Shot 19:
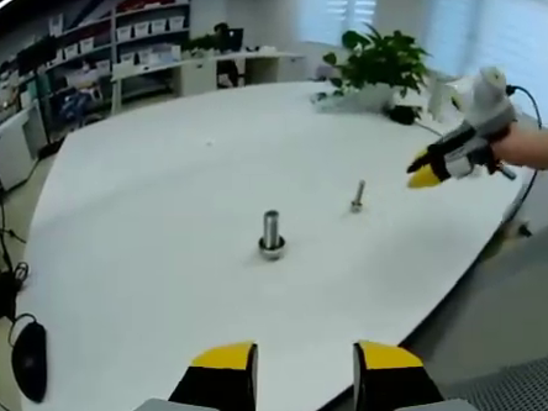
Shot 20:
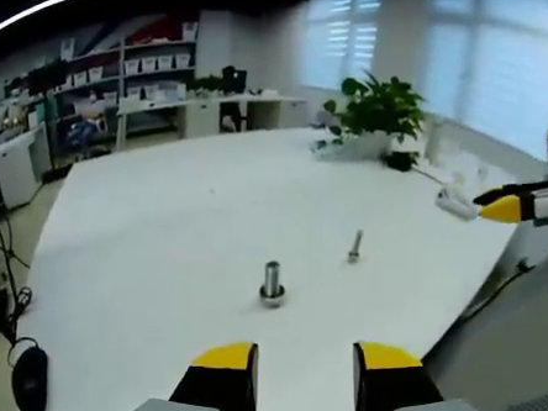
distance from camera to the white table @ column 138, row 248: 0.45 m
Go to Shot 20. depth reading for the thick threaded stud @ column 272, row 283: 0.34 m
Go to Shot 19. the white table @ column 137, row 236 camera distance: 0.38 m
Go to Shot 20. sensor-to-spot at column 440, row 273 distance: 0.41 m
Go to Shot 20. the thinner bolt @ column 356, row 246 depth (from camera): 0.45 m
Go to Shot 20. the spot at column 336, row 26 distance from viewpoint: 3.09 m
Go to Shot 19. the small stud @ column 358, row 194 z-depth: 0.44 m
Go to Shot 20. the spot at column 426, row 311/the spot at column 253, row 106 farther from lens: the spot at column 253, row 106
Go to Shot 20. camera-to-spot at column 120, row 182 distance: 0.73 m
